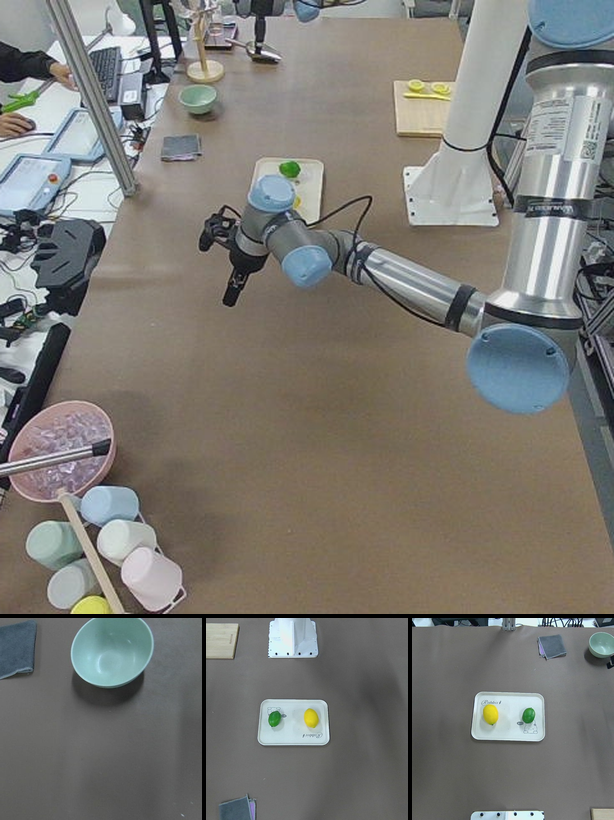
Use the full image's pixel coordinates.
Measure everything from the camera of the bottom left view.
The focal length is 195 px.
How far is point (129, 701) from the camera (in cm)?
34.7
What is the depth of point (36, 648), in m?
0.42
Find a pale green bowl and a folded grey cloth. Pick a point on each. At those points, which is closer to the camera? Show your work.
Pale green bowl: pixel (111, 651), depth: about 36.8 cm
Folded grey cloth: pixel (10, 649), depth: about 43.2 cm
Depths: 36.8 < 43.2
Closer to the camera: pale green bowl
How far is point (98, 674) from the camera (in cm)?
36.5
